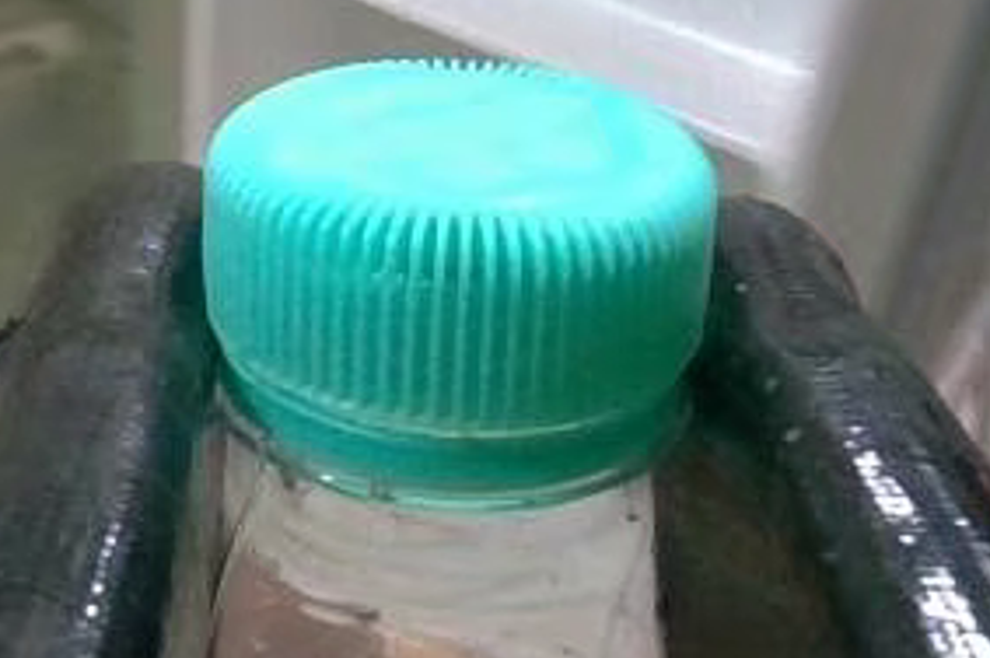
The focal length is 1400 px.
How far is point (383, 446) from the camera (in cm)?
7.5
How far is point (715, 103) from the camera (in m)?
0.58
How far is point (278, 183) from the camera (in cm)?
7.6
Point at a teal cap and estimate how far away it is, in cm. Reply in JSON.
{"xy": [456, 250], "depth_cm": 7.1}
